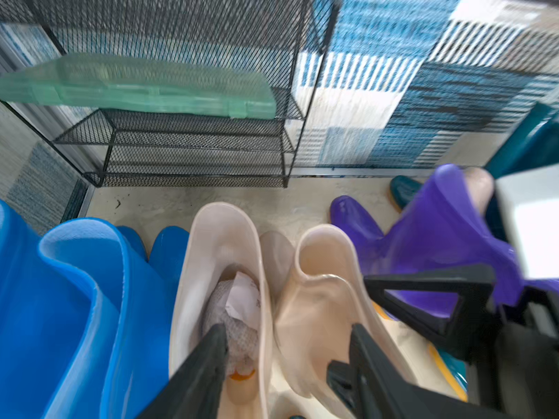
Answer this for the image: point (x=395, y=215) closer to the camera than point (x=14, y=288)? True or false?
False.

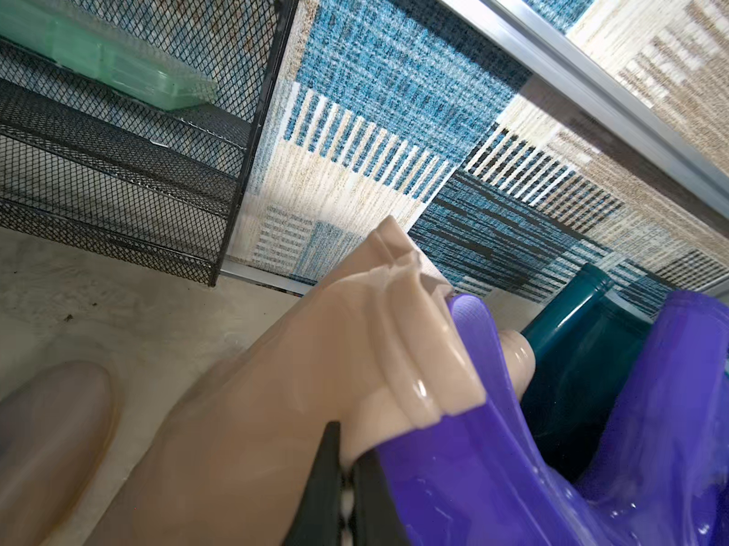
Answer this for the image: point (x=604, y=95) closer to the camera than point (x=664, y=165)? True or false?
True.

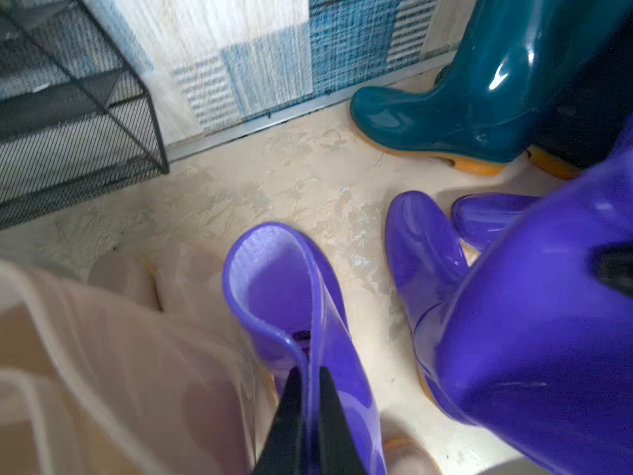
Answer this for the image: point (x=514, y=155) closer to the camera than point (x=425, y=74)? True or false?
True.

